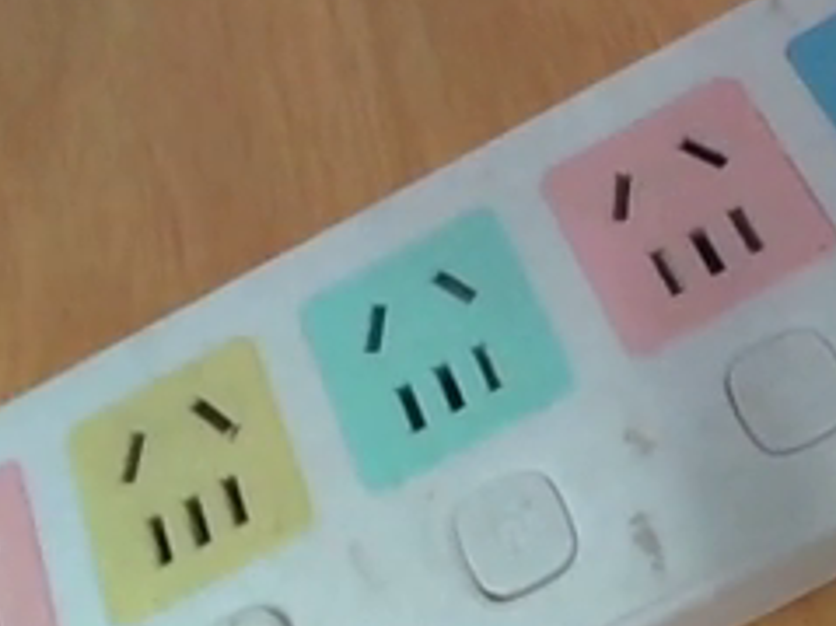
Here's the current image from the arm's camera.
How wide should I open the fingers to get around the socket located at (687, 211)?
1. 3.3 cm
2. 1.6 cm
1
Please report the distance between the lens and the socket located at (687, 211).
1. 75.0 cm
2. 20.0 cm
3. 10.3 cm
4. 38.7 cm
2
